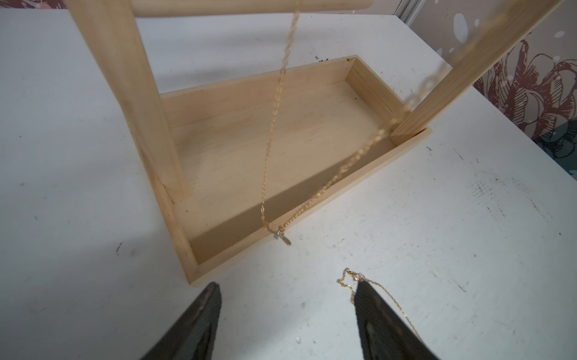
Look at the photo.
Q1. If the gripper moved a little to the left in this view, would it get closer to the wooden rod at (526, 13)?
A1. no

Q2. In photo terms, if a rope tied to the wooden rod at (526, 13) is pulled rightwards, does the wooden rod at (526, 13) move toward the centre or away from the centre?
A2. away from the centre

